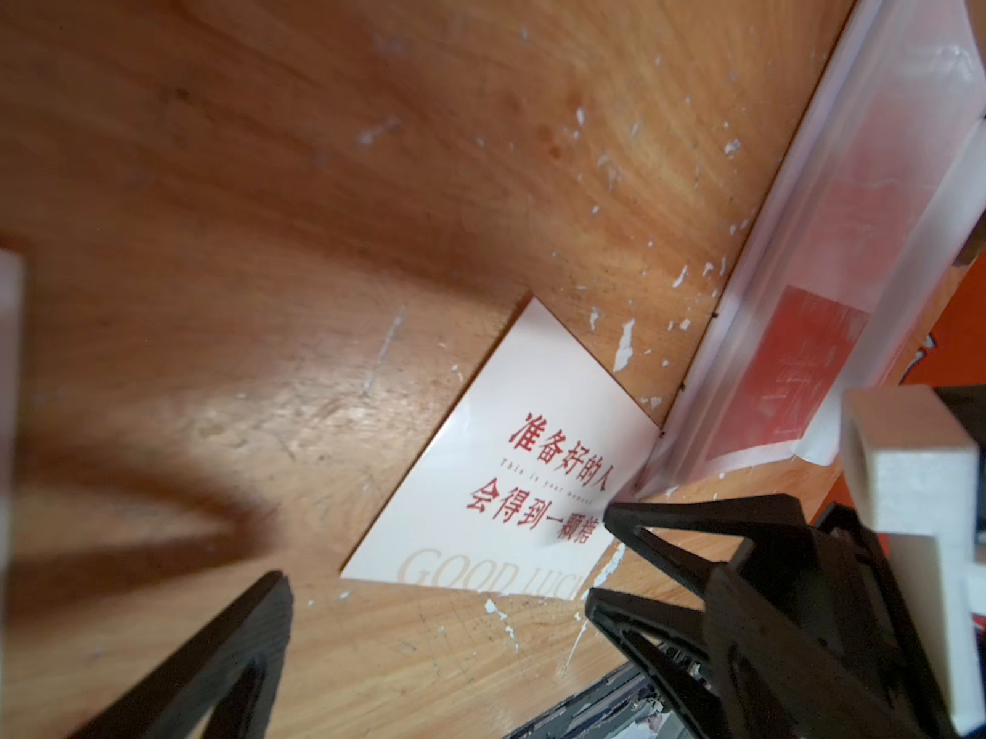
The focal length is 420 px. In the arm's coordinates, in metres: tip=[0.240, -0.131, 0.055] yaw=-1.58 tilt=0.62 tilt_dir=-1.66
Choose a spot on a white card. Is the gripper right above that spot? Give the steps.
White card: pixel (488, 521)
Going straight down, the gripper lands at: (422, 487)
Error right in the image ≈ 0.023 m
Error up in the image ≈ -0.029 m
Image right, in the arm's axes = (cos(yaw), sin(yaw)) = (cos(-1.58), sin(-1.58)) = (-0.009, -1.000)
Image up, in the arm's axes = (-sin(yaw), cos(yaw)) = (1.000, -0.009)
Move = error right × image right + error up × image up = 0.023 × (-0.009, -1.000) + (-0.029) × (1.000, -0.009) = (-0.029, -0.023) m
New position = tip + move = (0.240, -0.131) + (-0.029, -0.023) = (0.211, -0.154) m
Distance to move = √((-0.029)² + (-0.023)²) = 0.037 m
Lined up (within 0.02 m)? 0.037 ≥ 0.02, so no
